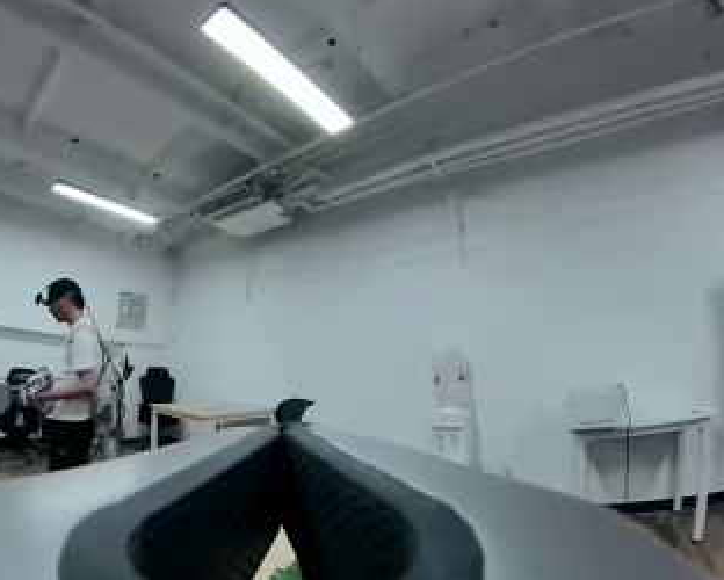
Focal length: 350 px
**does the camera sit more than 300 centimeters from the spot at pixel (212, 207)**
yes

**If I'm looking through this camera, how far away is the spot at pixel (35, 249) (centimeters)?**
roughly 307.2 centimeters

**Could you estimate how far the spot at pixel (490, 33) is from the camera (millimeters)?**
roughly 2495 millimeters

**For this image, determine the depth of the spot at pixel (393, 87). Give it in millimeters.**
roughly 2981 millimeters

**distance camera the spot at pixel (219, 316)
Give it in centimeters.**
roughly 425.7 centimeters

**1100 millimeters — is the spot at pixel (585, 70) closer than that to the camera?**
no

